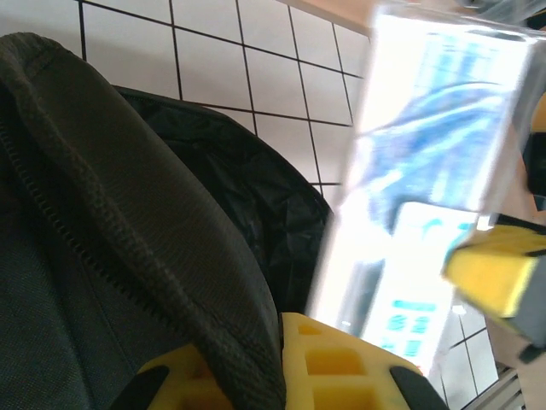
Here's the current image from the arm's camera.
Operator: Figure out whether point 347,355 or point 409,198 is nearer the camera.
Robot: Point 347,355
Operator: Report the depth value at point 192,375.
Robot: 6.2 cm
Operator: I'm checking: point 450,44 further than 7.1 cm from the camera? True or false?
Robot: True
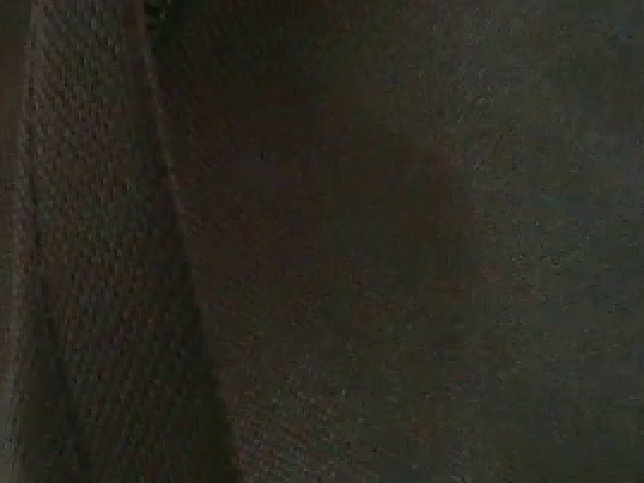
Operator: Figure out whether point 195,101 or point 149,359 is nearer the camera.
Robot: Point 149,359
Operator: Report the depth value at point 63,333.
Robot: 7.5 cm
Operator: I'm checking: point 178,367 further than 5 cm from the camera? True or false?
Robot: True
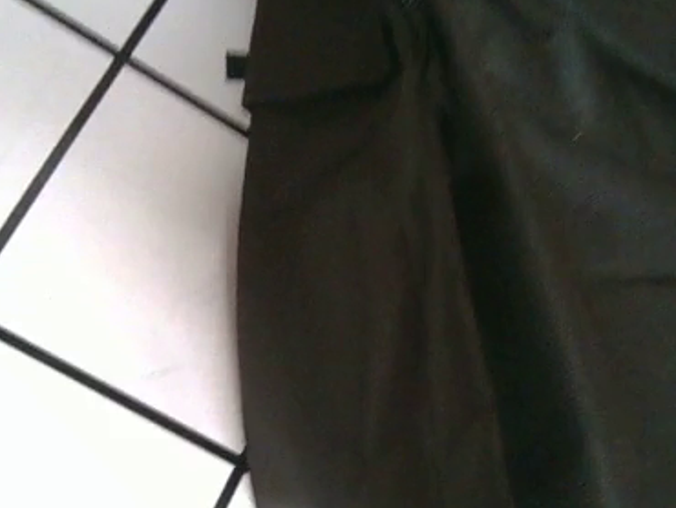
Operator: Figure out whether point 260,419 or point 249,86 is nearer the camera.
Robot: Point 260,419
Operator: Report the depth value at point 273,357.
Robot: 21.6 cm
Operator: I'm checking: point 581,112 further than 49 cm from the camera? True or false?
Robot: False
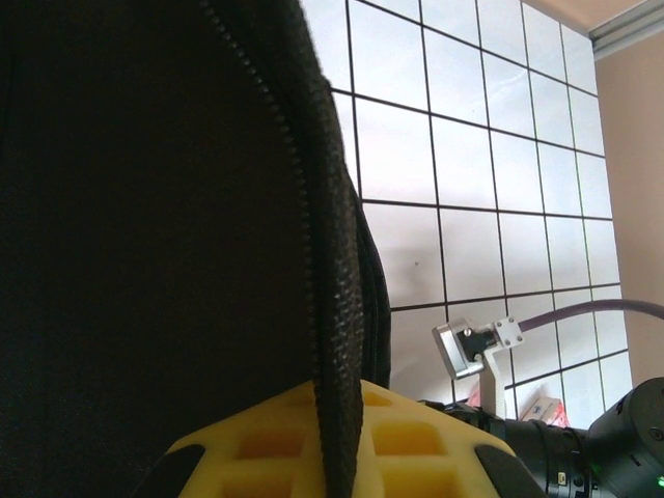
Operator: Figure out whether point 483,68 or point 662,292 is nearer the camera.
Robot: Point 483,68
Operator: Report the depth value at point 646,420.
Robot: 21.5 cm
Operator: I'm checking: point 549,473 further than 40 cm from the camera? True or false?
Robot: False
